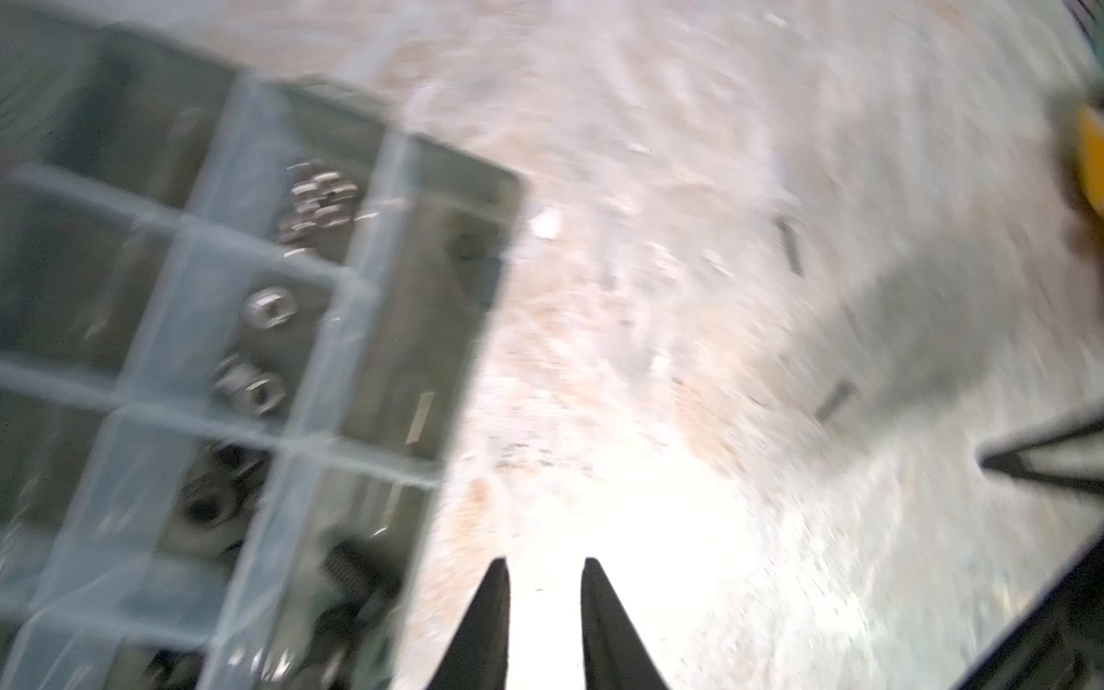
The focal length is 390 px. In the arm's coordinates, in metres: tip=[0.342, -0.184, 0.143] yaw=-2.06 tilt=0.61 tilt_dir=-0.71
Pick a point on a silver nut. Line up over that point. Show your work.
Silver nut: pixel (270, 310)
Where the gripper would land: (512, 469)
Gap right in the picture: about -0.131 m
Gap up in the picture: about 0.084 m
Picture right, in the arm's axes = (cos(yaw), sin(yaw)) = (cos(-2.06), sin(-2.06)) = (-0.470, -0.883)
Picture up, in the arm's axes = (-sin(yaw), cos(yaw)) = (0.883, -0.470)
Move = gap right * picture right + gap up * picture up = -0.131 * (-0.470, -0.883) + 0.084 * (0.883, -0.470) = (0.136, 0.076) m
New position = tip + move = (0.342, -0.184) + (0.136, 0.076) = (0.478, -0.108) m
Length of the move = sqrt(0.136^2 + 0.076^2) = 0.156 m
Lined up before moving (within 0.02 m)? 0.156 >= 0.02, so no
